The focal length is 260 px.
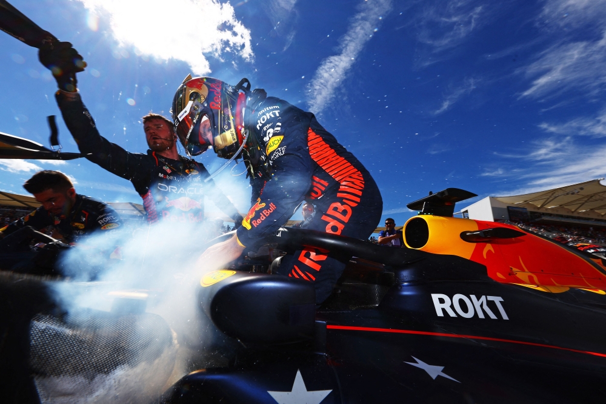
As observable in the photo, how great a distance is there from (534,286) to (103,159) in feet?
13.0

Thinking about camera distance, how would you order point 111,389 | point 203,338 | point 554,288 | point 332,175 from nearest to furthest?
point 111,389 < point 203,338 < point 554,288 < point 332,175

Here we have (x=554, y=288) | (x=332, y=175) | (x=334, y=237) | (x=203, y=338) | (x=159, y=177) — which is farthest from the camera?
(x=159, y=177)

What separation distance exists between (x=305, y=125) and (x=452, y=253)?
122 centimetres

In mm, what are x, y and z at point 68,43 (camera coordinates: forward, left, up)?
(1762, 1580, 1069)

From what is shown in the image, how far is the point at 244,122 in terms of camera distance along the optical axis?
2021mm

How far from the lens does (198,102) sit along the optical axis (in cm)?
227

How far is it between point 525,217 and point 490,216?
138 inches

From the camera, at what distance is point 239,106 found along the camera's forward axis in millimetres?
2076

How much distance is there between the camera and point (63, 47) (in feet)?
5.77

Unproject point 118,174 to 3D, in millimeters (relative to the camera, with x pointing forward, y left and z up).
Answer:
(3232, 2284, 341)

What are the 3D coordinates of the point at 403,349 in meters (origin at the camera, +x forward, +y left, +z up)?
(0.86, -0.33, -0.48)

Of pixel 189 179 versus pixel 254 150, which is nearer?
pixel 254 150

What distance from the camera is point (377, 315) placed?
3.35 ft

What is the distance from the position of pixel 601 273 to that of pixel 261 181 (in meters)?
2.50

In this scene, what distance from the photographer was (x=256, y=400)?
61 cm

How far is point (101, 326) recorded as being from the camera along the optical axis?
26.7 inches

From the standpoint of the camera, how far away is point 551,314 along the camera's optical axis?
1093 millimetres

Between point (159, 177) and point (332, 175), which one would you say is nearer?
point (332, 175)

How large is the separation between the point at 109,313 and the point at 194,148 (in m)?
2.02

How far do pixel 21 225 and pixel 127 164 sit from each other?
3.85 feet

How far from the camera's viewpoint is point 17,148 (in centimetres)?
136

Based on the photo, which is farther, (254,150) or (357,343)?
(254,150)
